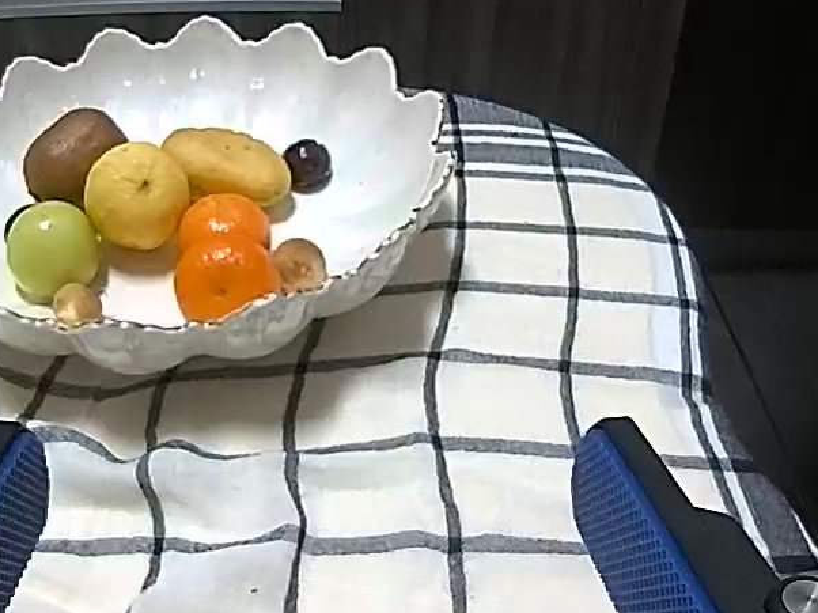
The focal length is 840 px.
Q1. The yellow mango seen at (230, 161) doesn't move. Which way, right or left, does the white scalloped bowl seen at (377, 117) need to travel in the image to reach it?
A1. Left

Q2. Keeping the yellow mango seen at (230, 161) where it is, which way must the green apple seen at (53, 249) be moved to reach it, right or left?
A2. Right

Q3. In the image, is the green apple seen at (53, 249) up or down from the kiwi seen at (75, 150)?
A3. Down

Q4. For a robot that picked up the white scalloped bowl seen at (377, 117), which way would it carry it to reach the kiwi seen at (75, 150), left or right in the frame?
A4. Left

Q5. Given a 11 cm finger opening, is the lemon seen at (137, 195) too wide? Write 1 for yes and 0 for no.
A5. 0

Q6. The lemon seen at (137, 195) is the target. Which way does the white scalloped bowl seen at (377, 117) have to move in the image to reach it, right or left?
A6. Left

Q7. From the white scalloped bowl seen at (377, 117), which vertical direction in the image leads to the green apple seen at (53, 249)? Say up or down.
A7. Down

